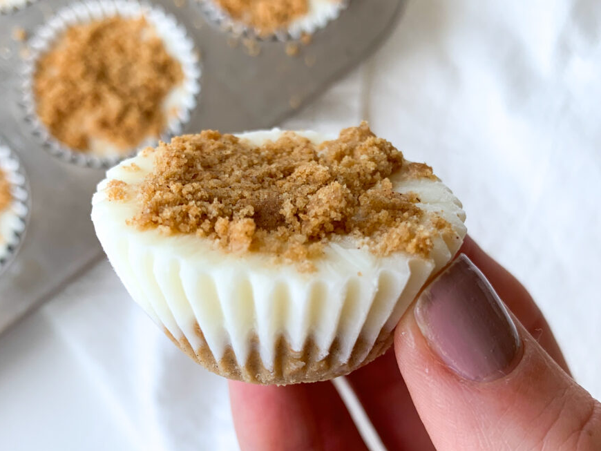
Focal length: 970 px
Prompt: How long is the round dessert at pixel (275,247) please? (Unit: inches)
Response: around 1.8 inches

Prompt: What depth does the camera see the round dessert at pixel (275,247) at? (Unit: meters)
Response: around 0.118 meters

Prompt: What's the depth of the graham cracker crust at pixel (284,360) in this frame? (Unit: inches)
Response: around 5.1 inches

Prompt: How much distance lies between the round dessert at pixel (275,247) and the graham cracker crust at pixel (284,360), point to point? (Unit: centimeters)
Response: around 1.9 centimeters

